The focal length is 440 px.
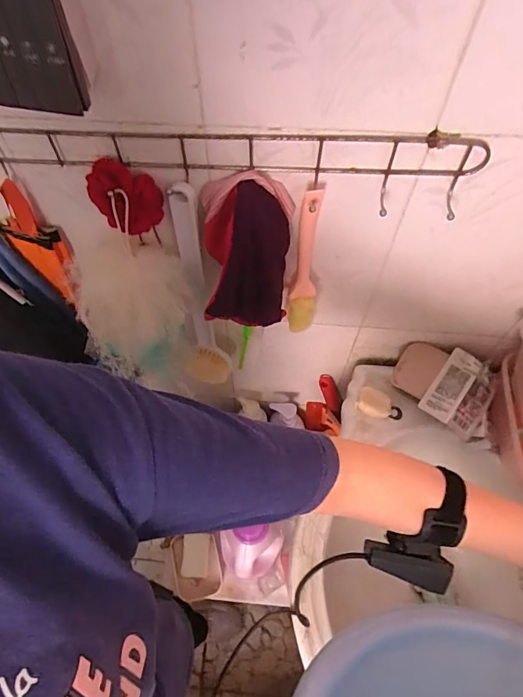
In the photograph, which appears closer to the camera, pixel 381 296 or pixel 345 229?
pixel 345 229

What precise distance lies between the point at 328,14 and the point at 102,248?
0.302 m

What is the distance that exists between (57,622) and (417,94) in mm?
420

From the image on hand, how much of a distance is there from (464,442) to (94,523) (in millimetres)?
549

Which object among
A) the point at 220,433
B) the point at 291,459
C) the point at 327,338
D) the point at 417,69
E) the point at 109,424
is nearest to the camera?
the point at 109,424

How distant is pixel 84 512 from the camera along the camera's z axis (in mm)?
203

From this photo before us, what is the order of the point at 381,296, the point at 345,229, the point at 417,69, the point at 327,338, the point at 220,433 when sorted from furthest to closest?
1. the point at 327,338
2. the point at 381,296
3. the point at 345,229
4. the point at 417,69
5. the point at 220,433

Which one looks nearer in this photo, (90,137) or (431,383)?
(90,137)

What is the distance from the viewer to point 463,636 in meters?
0.419

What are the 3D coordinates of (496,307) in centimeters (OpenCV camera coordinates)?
(29.1, -4.9, 57.1)

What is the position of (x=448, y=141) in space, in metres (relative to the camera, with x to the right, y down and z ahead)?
(0.153, -0.169, 0.387)

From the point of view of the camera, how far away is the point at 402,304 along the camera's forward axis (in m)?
0.583

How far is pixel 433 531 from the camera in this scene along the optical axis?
1.143 ft

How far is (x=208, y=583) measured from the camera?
85.3 cm

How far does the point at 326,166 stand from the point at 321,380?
0.410m

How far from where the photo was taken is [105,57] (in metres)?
0.358

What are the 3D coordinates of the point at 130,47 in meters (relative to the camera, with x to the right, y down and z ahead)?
(-0.100, -0.228, 0.350)

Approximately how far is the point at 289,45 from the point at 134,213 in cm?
20.8

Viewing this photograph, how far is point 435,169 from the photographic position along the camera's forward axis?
16.11 inches

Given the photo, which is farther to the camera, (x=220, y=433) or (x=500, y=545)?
(x=500, y=545)

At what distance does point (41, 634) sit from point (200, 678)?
1127 millimetres

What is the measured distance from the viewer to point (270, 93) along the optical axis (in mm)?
365

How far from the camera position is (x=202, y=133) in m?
0.400
